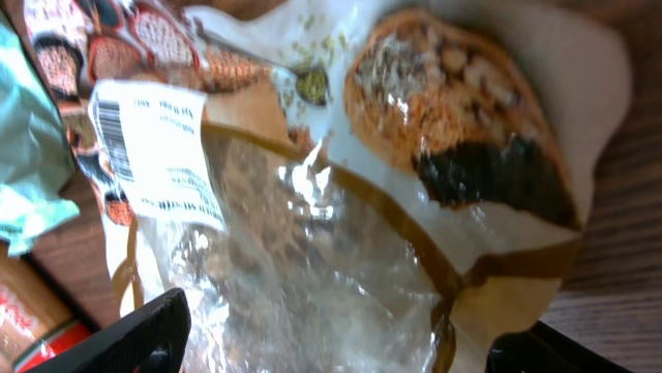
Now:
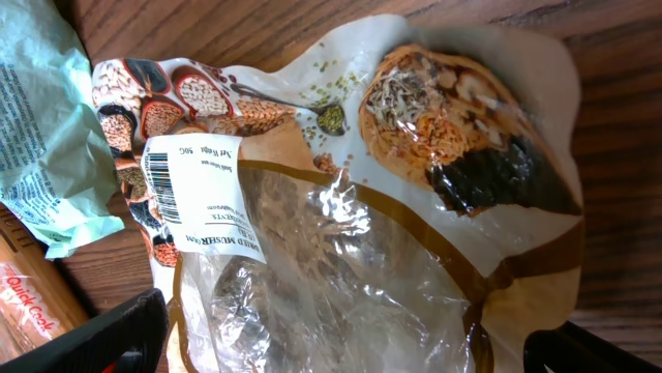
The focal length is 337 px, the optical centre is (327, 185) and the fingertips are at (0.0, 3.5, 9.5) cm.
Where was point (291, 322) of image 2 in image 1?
[252, 295]
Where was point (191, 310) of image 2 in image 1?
[147, 273]
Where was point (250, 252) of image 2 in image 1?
[212, 220]
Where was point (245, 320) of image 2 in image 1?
[204, 289]
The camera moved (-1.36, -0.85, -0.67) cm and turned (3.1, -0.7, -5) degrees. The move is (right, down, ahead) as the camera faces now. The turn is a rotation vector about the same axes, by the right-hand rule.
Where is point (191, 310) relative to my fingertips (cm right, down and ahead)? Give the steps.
Same point in image 1: (147, 273)
Lens distortion: small
Corrected for the turn = (147, 273) rotated by (-3.1, 0.7, 5) degrees = (142, 276)
Disparity in x = 142 − 191 = -49 px
Pixels from centre = 142 − 327 = -185 px
Depth = (focal length × move right − pixels from centre × move ahead) / disparity = (337 × (-1.36) − (-185) × (-0.67)) / (-49) = (-458.32 − 123.95) / (-49) = -582.27 / (-49) = 11.9 cm
Right of the camera = (x − centre x) × depth / focal length = (191 − 327) × 11.9 / 337 = -4.8 cm
Down from the camera = (y − centre y) × depth / focal length = (310 − 185) × 11.9 / 337 = 4.4 cm
Offset = (right, down, depth) − fingertips = (-4.8, 4.4, 11.9) − (0.0, 3.5, 9.5) = (-4.8, 0.9, 2.4) cm
Between the fingers? no
